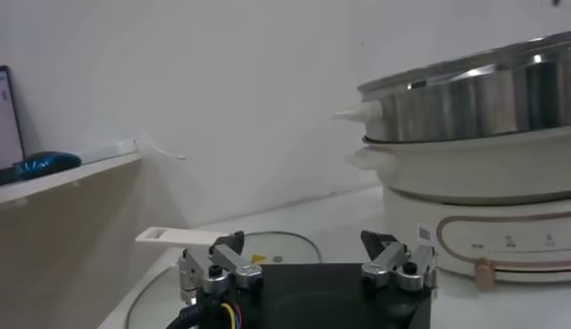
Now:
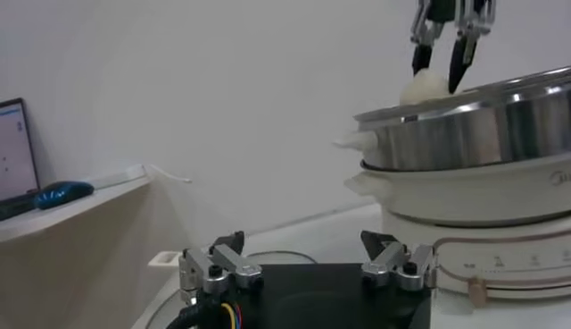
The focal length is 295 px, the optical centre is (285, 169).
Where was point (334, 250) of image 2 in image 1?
[331, 232]
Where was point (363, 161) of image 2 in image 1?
[366, 136]
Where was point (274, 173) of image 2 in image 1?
[271, 153]
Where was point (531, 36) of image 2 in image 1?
[548, 13]
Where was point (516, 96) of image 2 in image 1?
[537, 57]
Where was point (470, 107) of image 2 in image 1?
[486, 70]
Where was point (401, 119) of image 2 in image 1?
[408, 86]
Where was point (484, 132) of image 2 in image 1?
[501, 98]
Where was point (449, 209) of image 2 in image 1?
[457, 184]
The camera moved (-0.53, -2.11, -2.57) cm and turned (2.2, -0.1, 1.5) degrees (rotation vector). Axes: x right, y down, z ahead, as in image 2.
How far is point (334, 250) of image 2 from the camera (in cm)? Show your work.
Same point in image 1: (331, 232)
Lens distortion: small
With the camera's turn undone = (331, 232) rotated by (-2.2, 0.1, -1.5) degrees = (334, 243)
Shift in y = 243 − 250 = -7 px, too small to triangulate
Depth ≈ 55.0 cm
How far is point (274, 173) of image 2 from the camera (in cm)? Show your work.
Same point in image 1: (271, 153)
Lens distortion: small
With the camera's turn undone = (271, 153) rotated by (-2.2, 0.1, -1.5) degrees = (271, 165)
Shift in y = 165 − 173 = -8 px, too small to triangulate
Depth ≈ 72.2 cm
